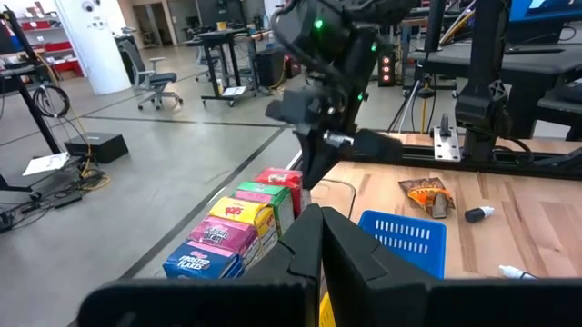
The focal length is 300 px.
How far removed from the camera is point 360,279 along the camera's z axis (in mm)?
62

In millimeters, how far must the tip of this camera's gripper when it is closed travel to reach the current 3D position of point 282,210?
275

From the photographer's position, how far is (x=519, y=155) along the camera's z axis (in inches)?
23.55

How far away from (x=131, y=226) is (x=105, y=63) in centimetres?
426.5

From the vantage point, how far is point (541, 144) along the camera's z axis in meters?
0.648

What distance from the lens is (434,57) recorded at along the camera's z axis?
0.939 meters

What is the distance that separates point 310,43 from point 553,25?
925 mm

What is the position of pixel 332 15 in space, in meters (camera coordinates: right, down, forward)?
(0.040, -0.156, 0.303)

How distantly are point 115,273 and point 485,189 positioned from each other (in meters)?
1.813

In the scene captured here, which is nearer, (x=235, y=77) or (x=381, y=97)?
(x=381, y=97)

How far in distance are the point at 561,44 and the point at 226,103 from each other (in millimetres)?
3902

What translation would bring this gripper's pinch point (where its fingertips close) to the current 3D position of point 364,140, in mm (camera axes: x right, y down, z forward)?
(68, -48, 217)

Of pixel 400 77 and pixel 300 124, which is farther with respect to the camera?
pixel 400 77

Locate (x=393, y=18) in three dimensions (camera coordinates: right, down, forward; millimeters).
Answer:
(114, -169, 334)

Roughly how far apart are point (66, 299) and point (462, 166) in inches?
74.34

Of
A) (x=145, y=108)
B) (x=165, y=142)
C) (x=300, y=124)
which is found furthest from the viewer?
(x=145, y=108)

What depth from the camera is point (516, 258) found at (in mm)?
404

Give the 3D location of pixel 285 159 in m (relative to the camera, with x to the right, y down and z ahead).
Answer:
(-0.073, -0.062, 2.596)

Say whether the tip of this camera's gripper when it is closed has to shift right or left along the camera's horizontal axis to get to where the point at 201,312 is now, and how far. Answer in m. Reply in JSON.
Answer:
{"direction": "left", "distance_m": 0.021}

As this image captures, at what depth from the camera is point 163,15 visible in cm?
602.5

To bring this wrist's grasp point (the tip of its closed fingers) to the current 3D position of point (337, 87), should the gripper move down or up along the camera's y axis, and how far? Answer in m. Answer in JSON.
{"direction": "up", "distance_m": 0.109}

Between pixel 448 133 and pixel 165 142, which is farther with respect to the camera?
pixel 165 142

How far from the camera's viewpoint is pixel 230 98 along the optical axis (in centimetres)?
426.6

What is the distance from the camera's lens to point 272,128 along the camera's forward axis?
3252mm

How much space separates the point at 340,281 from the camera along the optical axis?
78mm

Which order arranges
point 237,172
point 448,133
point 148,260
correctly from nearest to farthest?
point 448,133 → point 148,260 → point 237,172

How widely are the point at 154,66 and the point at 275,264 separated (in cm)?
611.5
